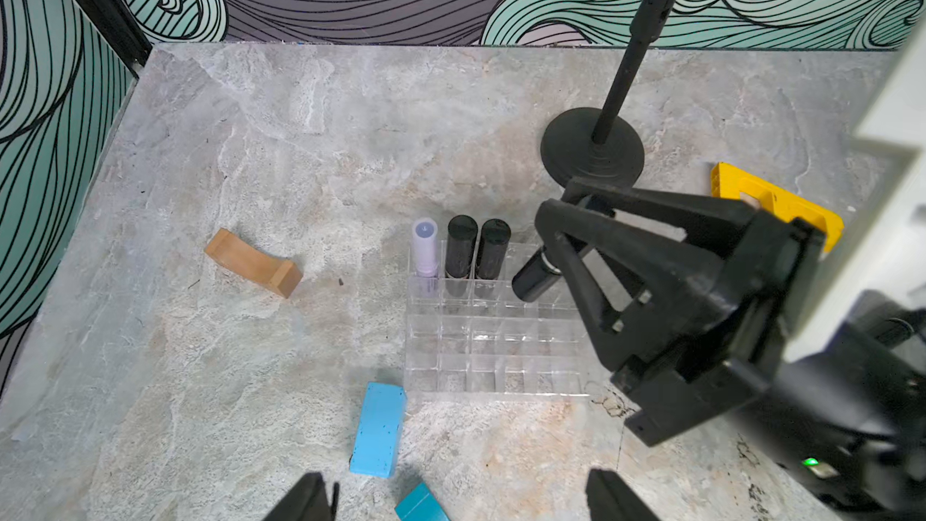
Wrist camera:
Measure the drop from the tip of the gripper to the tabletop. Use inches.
around 7.8 inches
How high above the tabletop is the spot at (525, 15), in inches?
around 0.8 inches
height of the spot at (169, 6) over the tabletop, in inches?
around 0.9 inches
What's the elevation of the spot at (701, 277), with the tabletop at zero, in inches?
around 7.5 inches
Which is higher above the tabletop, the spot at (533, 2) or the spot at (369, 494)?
the spot at (533, 2)
